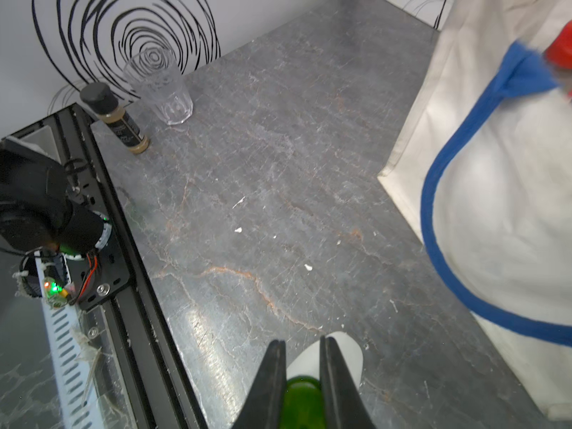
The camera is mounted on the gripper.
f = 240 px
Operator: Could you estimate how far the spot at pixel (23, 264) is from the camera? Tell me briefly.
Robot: Roughly 35.5 cm.
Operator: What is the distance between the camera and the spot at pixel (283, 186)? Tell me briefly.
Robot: About 38.6 cm.
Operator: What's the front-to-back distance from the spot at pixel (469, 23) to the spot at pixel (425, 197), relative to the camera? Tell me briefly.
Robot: 5.5 cm behind.
